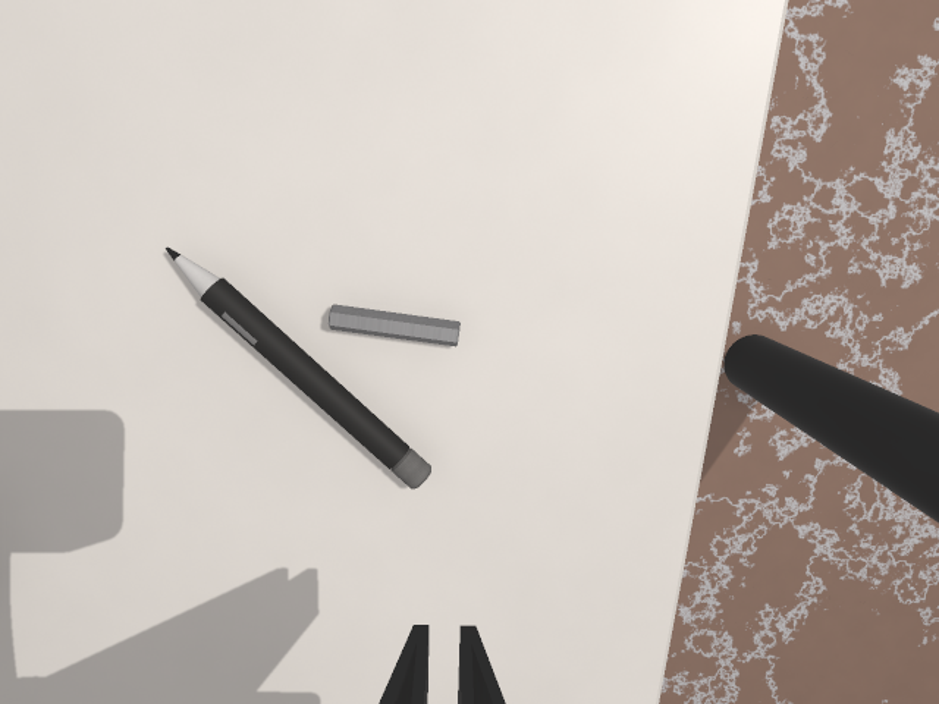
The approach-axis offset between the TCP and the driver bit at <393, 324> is nine centimetres.
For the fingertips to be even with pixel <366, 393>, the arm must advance ten centimetres.
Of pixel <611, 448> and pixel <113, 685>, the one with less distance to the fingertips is pixel <611, 448>.
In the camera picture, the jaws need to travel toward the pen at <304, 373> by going up.
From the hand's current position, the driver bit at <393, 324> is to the left.
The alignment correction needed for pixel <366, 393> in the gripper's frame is three centimetres left and three centimetres up.
